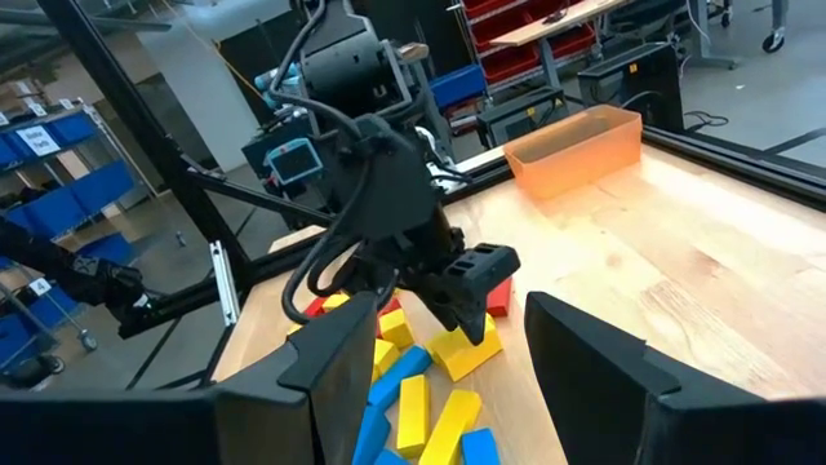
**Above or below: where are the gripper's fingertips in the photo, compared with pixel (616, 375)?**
above

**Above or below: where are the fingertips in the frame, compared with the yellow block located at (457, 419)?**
above

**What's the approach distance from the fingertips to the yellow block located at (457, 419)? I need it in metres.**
about 0.178 m

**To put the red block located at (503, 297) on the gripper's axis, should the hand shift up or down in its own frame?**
down

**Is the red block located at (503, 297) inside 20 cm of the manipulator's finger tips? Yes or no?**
no

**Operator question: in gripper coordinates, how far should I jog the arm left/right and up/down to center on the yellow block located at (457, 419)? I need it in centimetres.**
right 2.5 cm, down 21.4 cm

